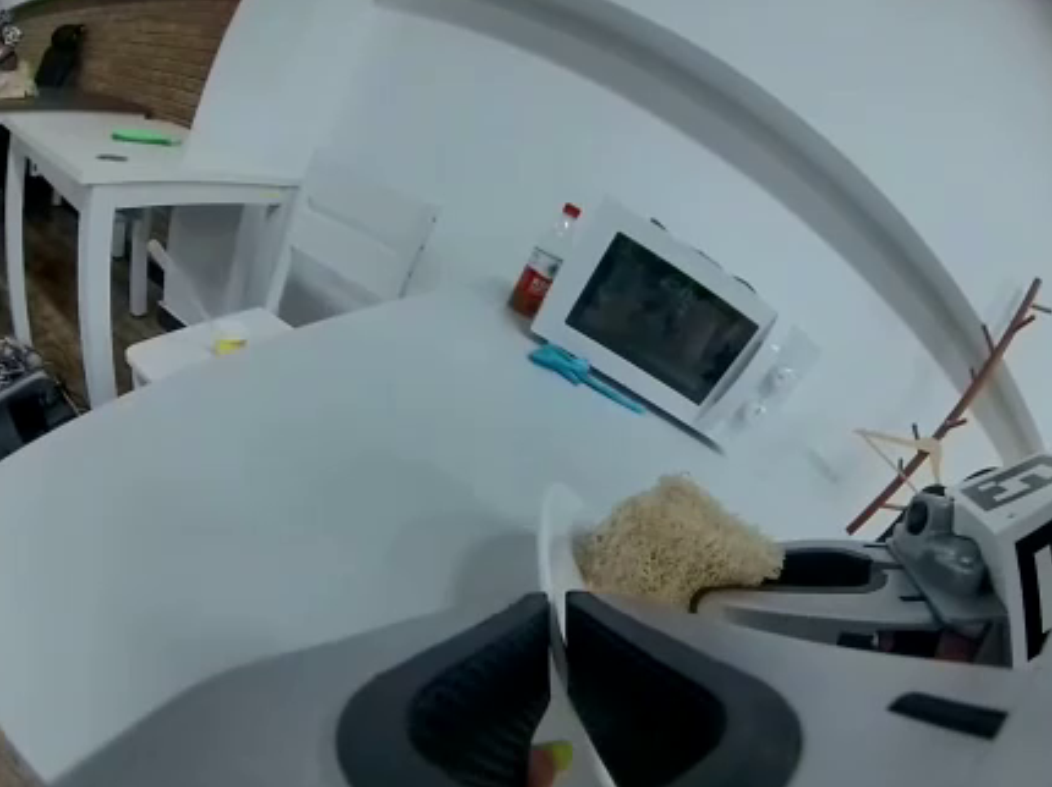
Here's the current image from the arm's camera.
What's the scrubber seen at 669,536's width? 5.8 cm
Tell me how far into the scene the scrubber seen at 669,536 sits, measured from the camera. 16.3 cm
